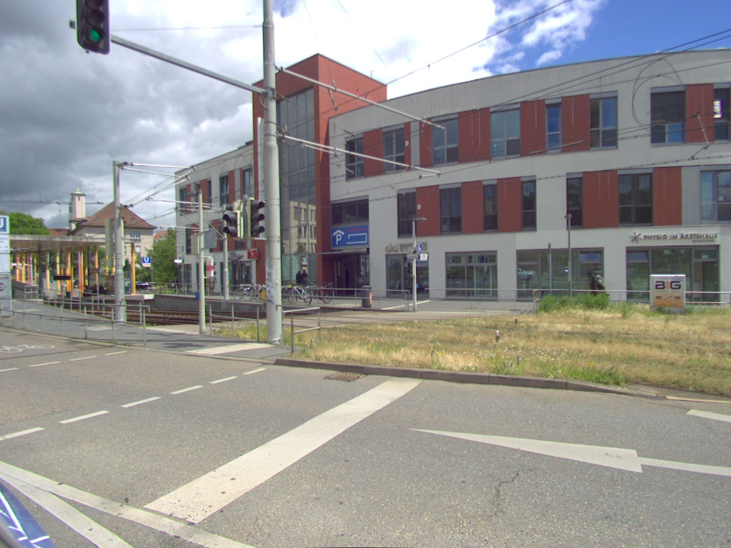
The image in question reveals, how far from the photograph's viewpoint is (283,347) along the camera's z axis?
10.1 metres

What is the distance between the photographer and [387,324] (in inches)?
566

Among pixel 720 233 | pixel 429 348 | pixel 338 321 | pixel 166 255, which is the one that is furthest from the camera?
pixel 166 255

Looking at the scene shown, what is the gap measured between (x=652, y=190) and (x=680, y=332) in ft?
47.8

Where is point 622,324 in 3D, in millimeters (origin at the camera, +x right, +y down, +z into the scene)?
(7307, 1405, 12960)

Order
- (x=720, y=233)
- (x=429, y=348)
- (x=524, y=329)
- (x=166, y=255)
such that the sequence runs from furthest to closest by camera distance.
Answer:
(x=166, y=255), (x=720, y=233), (x=524, y=329), (x=429, y=348)

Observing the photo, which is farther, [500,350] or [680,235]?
[680,235]

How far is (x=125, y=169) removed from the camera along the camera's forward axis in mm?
17775

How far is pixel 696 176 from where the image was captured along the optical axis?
898 inches

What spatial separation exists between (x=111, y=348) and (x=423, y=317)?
11041mm

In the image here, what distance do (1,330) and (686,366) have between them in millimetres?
18656

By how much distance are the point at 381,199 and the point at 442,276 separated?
6.32m

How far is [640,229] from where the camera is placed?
2329cm

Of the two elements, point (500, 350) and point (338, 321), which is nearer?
point (500, 350)

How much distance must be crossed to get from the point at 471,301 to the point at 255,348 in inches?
705

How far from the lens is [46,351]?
33.7 ft

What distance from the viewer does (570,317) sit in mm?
15612

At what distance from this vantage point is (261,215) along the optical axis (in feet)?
32.9

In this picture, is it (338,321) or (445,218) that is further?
(445,218)

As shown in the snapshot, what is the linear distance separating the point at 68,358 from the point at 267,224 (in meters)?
4.83

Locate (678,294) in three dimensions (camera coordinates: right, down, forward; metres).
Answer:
(11.57, 0.73, 16.89)

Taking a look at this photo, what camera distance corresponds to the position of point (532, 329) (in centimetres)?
1314

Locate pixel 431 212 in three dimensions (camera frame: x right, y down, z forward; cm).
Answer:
(392, -357, 2718)
